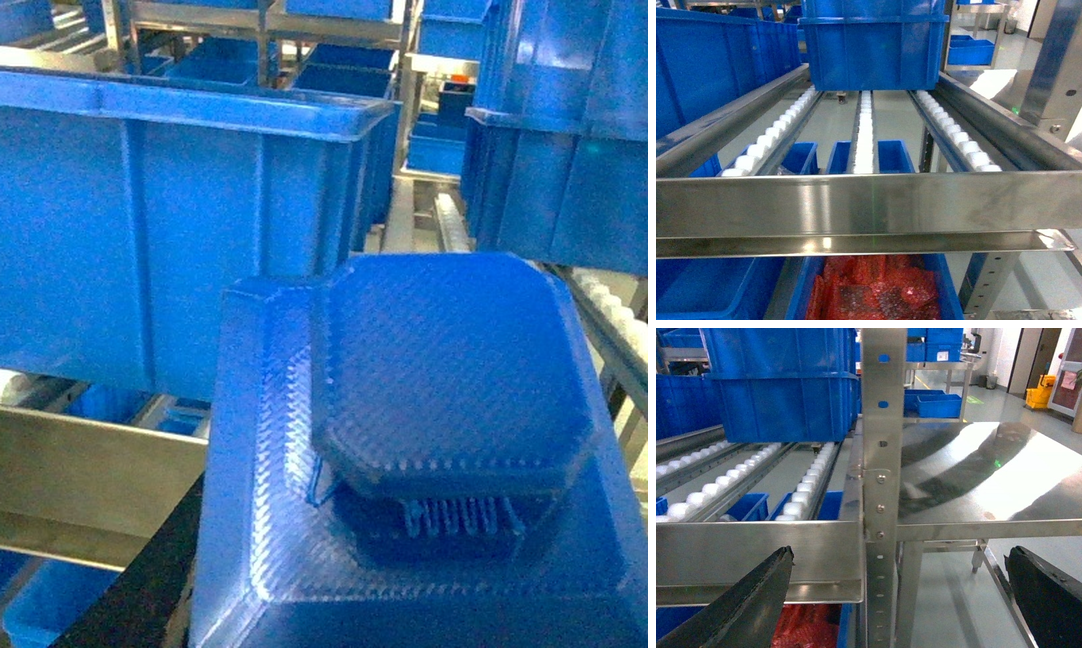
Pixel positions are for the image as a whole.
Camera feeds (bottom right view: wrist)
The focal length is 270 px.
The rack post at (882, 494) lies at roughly 36 cm from the camera.
